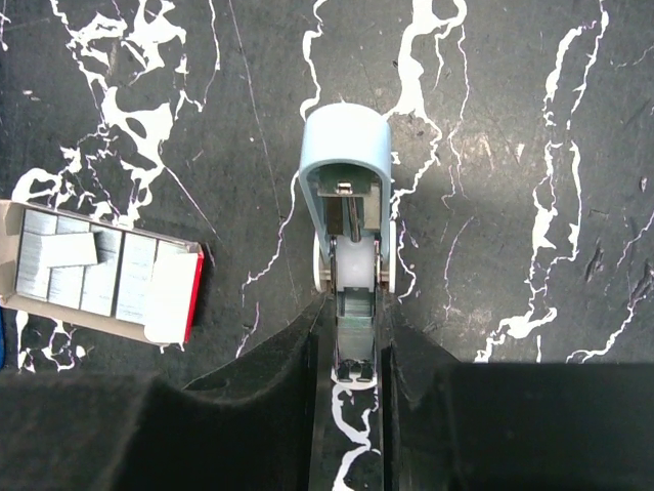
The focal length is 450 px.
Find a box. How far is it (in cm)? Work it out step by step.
Position in the image: (124, 296)
Edges: (66, 321), (91, 219)
Apparent size = √((91 − 66)² + (321 − 219)²) = 105 px
Physical size ≈ 4.1 cm
Distance from the camera = focal length × physical size / apparent size = 450 × 4.1 / 105 = 17.6 cm
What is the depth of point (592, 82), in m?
0.161
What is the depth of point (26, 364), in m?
0.183
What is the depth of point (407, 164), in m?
0.167
